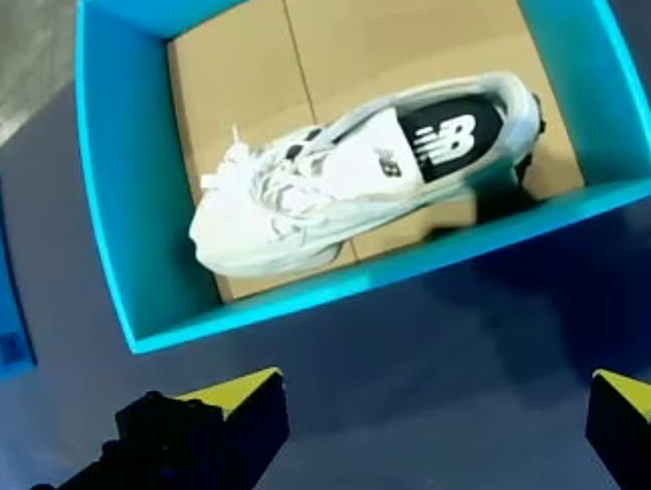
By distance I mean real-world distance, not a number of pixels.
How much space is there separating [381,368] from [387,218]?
16.3 cm

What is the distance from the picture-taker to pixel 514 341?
34.0 cm

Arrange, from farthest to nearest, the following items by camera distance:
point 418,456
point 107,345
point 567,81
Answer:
point 107,345 → point 418,456 → point 567,81

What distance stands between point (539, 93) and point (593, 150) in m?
0.079

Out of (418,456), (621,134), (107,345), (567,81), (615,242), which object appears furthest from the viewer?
(107,345)

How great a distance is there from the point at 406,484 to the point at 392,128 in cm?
34.5

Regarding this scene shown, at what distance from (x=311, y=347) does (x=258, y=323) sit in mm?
57

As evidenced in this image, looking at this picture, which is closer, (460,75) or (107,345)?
(460,75)

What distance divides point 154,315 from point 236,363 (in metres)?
0.133

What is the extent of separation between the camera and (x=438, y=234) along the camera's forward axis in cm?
35.0

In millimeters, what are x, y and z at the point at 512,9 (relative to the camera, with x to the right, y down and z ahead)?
(157, -215, 312)

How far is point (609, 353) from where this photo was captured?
0.315 meters

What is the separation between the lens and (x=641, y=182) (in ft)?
0.597

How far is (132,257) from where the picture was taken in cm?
30.8

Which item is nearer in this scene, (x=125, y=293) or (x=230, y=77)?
(x=125, y=293)

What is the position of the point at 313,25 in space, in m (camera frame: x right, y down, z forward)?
(-0.021, -0.205, 0.366)

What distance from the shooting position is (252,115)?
389mm

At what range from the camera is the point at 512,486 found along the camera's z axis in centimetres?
35.1

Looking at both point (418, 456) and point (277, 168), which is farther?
point (418, 456)

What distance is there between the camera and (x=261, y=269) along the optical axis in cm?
34.2

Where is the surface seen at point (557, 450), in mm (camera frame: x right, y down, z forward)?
(212, 208, 335)

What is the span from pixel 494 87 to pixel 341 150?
10.6cm

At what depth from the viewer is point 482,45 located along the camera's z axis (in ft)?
1.063
